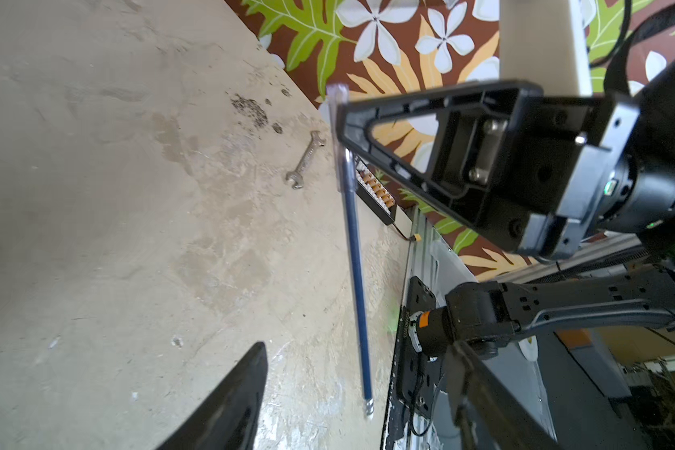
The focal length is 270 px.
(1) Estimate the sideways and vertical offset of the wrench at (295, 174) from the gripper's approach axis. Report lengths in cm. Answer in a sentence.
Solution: To center the wrench at (295, 174) on the tool axis, the gripper moves 9.6 cm to the left and 5.9 cm down.
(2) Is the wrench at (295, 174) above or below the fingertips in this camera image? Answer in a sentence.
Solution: In the camera image, the wrench at (295, 174) is above the fingertips.
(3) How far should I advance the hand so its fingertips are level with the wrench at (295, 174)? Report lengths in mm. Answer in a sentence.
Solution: Along the gripper's pointing direction, the wrench at (295, 174) lies ahead of the fingertips by 323 mm.
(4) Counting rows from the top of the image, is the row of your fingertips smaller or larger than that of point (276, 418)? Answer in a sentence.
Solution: The row number is smaller for the fingertips.
